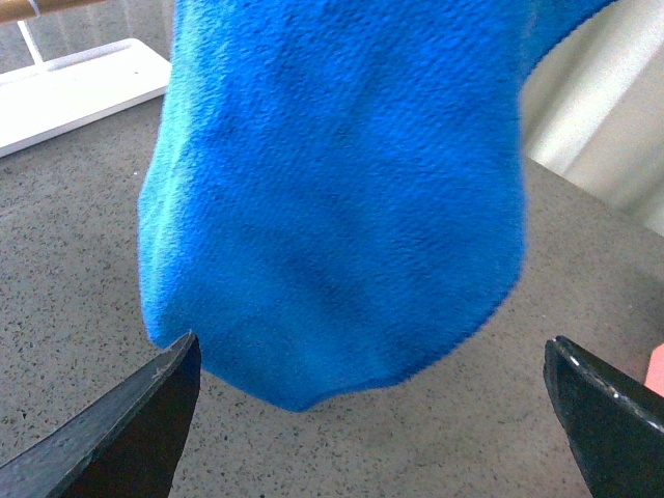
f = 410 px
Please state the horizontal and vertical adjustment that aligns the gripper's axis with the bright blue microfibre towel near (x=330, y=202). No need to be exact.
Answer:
left 1 centimetre; up 3 centimetres
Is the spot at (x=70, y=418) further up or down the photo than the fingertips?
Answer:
down
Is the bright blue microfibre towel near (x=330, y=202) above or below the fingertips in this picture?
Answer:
above
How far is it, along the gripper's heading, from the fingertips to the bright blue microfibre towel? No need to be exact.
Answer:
2 centimetres
